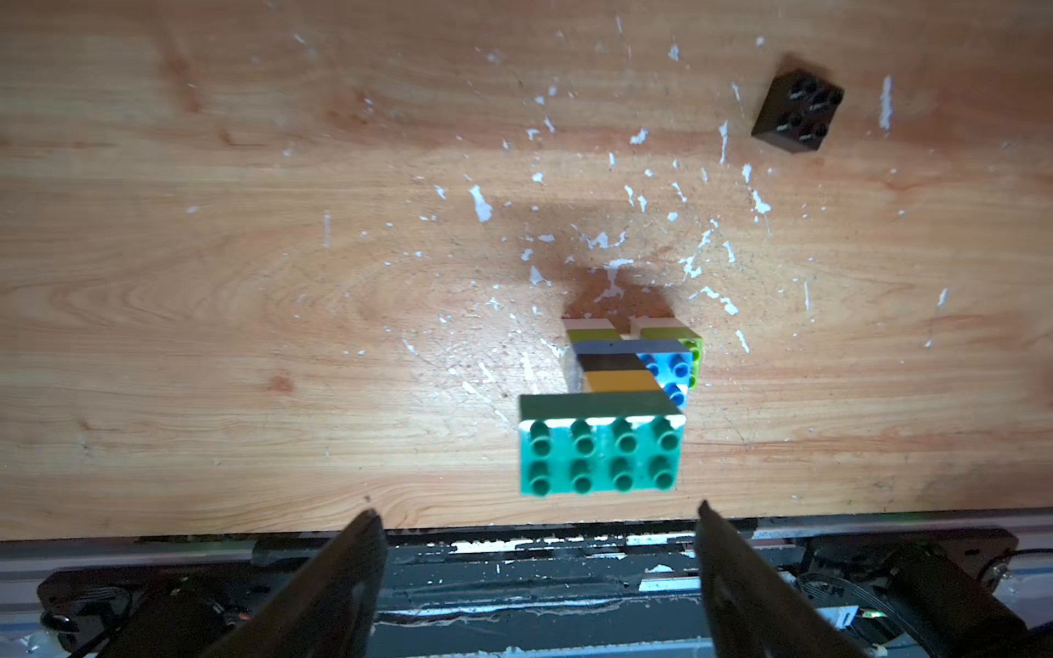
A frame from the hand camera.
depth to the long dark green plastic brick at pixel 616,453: 14.1 centimetres
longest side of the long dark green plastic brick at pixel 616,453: 6.1 centimetres
